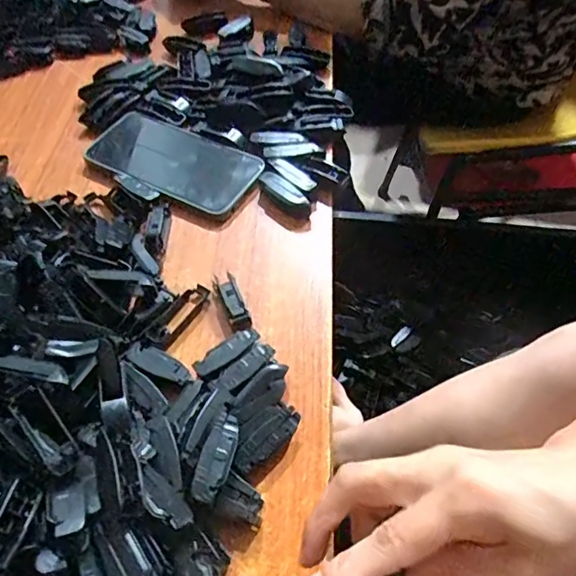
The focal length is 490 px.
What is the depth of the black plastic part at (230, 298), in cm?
36.3
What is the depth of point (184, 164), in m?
0.453
